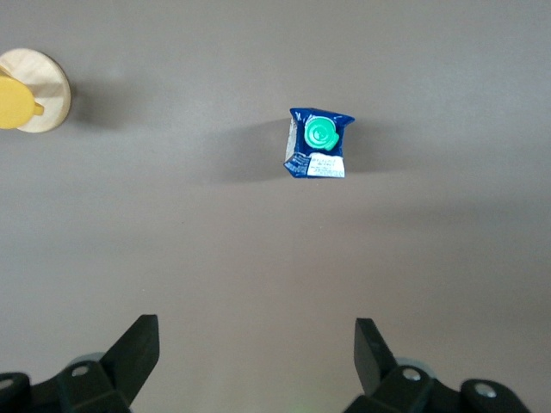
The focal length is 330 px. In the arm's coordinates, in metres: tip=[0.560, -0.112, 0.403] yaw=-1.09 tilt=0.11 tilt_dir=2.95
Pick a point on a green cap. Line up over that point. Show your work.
Green cap: pixel (320, 132)
Spot straight below the gripper: (289, 204)
Offset right in the image ≈ 0.042 m
Offset up in the image ≈ 0.107 m
Image right, in the arm's axes = (cos(yaw), sin(yaw)) = (cos(-1.09), sin(-1.09)) = (0.462, -0.887)
Image up, in the arm's axes = (-sin(yaw), cos(yaw)) = (0.887, 0.462)
Move = offset right × image right + offset up × image up = 0.042 × (0.462, -0.887) + 0.107 × (0.887, 0.462) = (0.114, 0.012) m
New position = tip + move = (0.560, -0.112) + (0.114, 0.012) = (0.674, -0.100) m
Length of the move = √(0.114² + 0.012²) = 0.115 m
Already lined up (within 0.02 m)? 0.115 ≥ 0.02, so no
